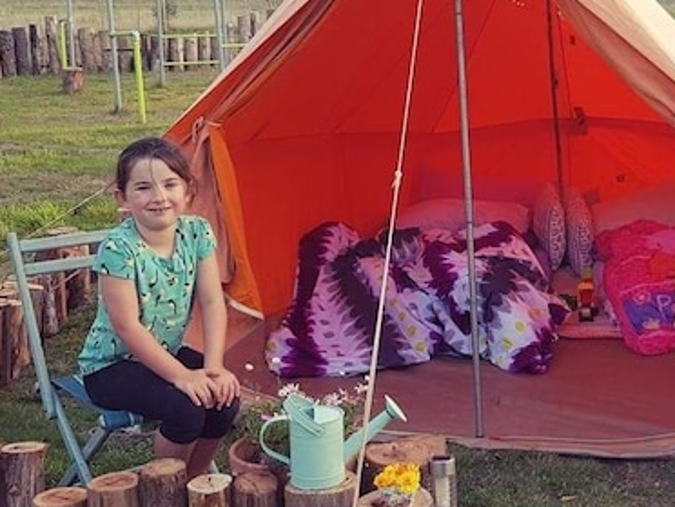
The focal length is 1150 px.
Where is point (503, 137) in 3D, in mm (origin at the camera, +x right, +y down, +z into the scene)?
(834, -585, 5750)

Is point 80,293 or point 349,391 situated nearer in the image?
point 349,391

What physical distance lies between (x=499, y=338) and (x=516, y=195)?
157 cm

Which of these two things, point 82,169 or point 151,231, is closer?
point 151,231

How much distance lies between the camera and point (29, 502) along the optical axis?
292 centimetres

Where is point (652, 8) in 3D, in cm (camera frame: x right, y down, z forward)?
(116, -91, 413)

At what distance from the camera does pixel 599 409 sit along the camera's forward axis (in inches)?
151

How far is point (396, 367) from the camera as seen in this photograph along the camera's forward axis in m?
4.36

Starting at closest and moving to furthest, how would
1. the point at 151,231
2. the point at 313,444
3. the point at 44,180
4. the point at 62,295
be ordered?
the point at 313,444, the point at 151,231, the point at 62,295, the point at 44,180

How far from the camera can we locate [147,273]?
3.09m

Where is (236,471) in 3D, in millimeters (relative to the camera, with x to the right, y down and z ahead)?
(-229, 510, 2805)

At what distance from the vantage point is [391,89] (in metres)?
5.31

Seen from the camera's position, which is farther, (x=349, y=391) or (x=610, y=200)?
(x=610, y=200)

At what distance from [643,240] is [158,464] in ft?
8.92

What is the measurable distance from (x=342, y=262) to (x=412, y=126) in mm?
1124

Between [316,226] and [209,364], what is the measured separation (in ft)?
7.18

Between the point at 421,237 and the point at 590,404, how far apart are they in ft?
4.14

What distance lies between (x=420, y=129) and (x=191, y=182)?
2664mm

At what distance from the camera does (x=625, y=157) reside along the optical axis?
5616 mm

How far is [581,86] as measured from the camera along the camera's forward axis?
5.53 metres

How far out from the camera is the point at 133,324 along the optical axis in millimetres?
3014

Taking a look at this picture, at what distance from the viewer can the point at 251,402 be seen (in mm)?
3933

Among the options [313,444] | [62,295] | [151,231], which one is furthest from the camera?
[62,295]
